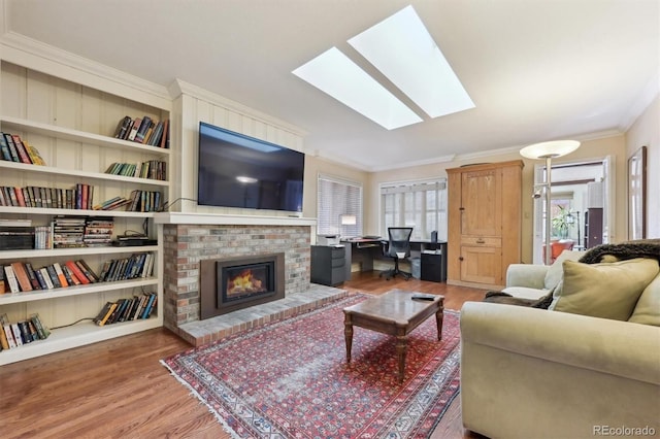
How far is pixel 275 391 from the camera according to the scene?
1693 millimetres

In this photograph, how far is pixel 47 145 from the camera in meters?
2.35

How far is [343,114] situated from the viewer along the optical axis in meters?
3.37

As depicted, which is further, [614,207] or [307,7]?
[614,207]

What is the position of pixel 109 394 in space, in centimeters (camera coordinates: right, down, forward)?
(-135, 107, 167)

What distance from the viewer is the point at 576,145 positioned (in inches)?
100

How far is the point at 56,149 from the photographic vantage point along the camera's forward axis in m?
2.39

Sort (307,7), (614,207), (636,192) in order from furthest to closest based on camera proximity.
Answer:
(614,207)
(636,192)
(307,7)

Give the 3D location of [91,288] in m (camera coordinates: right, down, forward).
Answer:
(-2.05, 0.59, 2.34)

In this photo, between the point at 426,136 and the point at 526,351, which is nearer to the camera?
the point at 526,351

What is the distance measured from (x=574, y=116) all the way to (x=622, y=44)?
1.59m

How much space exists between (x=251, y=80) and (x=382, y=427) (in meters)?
2.87

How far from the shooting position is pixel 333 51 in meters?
2.47

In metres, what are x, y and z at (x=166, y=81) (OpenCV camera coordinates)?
(-1.58, -1.33, 2.64)

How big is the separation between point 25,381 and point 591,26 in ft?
14.6

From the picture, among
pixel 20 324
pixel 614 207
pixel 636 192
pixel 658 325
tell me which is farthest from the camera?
pixel 614 207

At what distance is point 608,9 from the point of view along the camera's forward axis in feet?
5.59

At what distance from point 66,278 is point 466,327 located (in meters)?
3.11

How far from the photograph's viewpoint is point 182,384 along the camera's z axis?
1.76 m

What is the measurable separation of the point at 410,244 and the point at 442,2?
435 centimetres

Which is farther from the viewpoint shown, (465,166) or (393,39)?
(465,166)

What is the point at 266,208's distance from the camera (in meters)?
3.39

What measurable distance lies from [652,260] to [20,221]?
4.10 metres
